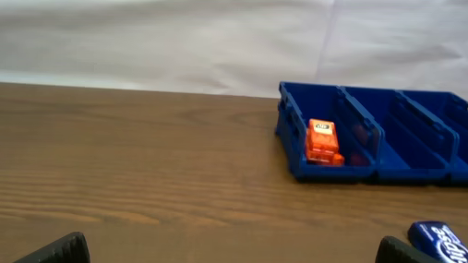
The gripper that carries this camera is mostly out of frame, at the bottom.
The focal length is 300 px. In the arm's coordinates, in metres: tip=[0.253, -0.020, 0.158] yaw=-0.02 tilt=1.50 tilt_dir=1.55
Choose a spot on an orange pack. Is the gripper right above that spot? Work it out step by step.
Orange pack: pixel (321, 144)
Spot straight below the gripper: below the image
Error right in the image ≈ 0.120 m
Error up in the image ≈ 0.289 m
Image right, in the arm's axes = (cos(yaw), sin(yaw)) = (cos(-0.02), sin(-0.02)) = (1.000, -0.020)
Image up, in the arm's axes = (-sin(yaw), cos(yaw)) = (0.020, 1.000)
Move = error right × image right + error up × image up = 0.120 × (1.000, -0.020) + 0.289 × (0.020, 1.000) = (0.126, 0.287) m
Goal = tip + move = (0.253, -0.020) + (0.126, 0.287) = (0.379, 0.267) m
Length of the move = √(0.126² + 0.287²) = 0.313 m
Lined up (within 0.02 m)? 0.313 ≥ 0.02, so no
